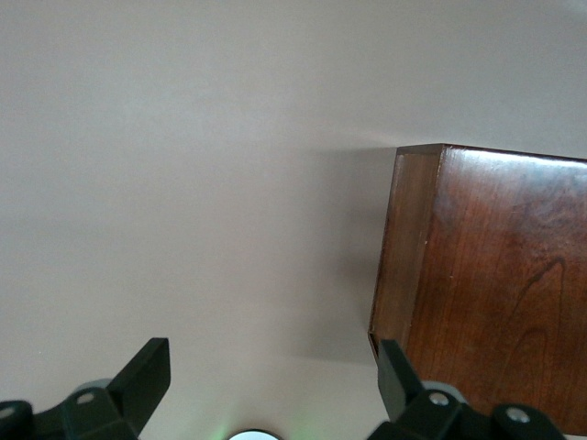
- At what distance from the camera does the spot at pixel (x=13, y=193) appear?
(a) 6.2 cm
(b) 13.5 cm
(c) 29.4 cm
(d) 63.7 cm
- (d)
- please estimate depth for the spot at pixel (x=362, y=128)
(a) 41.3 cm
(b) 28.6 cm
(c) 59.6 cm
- (c)
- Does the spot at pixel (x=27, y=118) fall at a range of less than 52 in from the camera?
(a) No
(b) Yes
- (b)
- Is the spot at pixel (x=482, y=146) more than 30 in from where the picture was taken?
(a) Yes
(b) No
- (b)
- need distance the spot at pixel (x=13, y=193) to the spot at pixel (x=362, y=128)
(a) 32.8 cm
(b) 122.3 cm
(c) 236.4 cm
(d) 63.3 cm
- (d)
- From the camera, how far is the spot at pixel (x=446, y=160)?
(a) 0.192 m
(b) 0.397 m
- (b)
